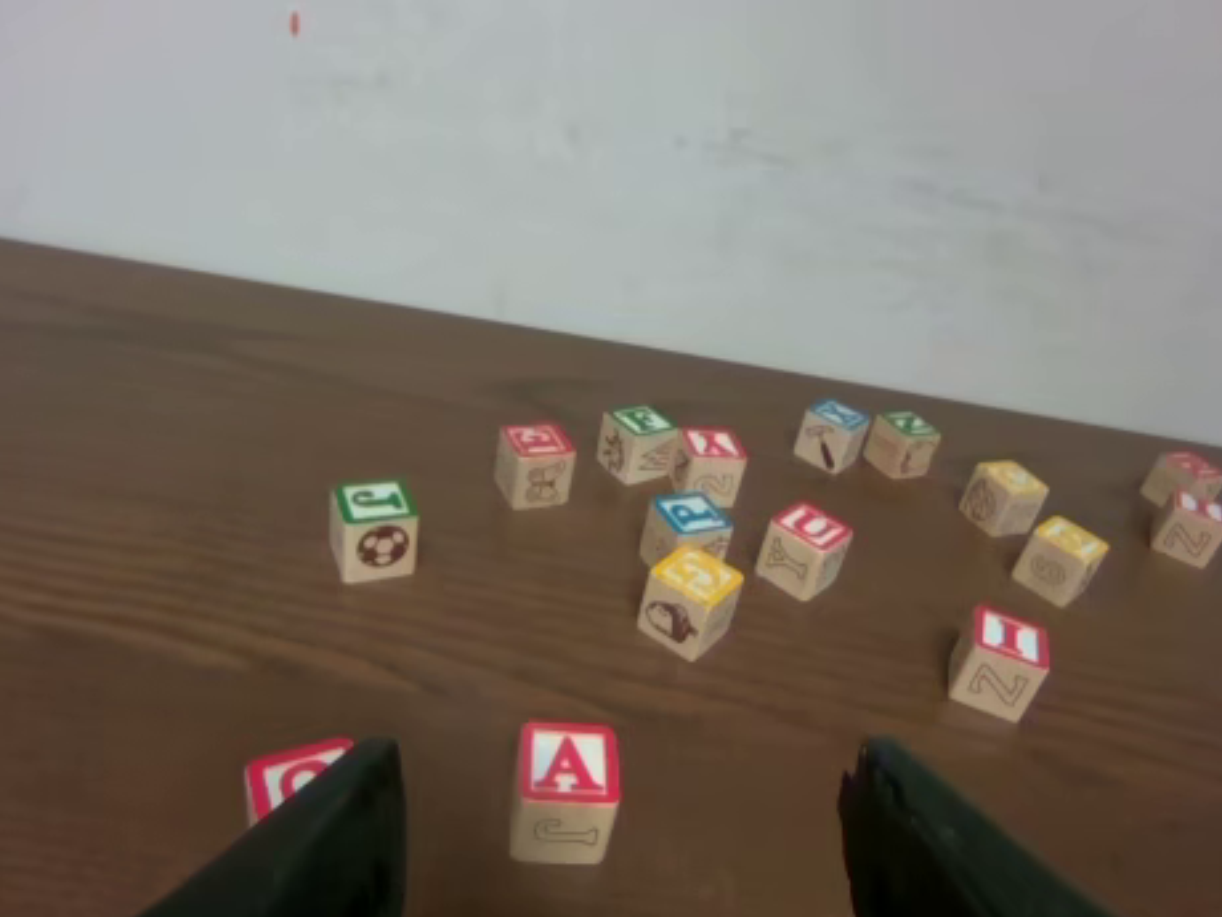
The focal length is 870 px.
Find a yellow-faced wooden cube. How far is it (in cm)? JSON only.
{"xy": [1005, 493], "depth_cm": 47.0}
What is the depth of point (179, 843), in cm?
25.0
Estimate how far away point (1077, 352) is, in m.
0.62
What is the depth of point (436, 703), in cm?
31.2
